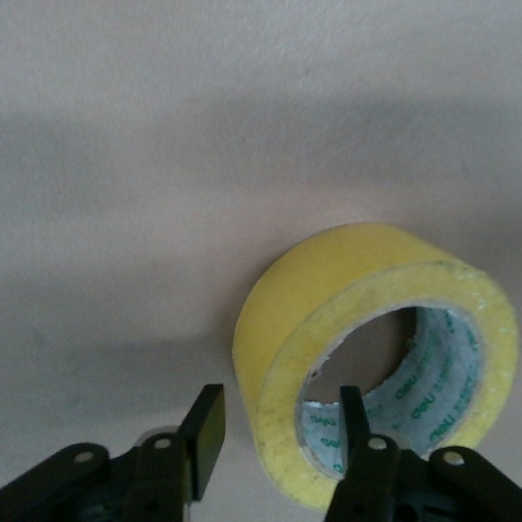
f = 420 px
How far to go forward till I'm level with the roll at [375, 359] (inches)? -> The gripper's remaining advance to be level with the roll at [375, 359] is 1.6 inches.
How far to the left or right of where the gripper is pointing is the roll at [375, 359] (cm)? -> The left-right offset of the roll at [375, 359] with respect to the end effector is 4.3 centimeters right.
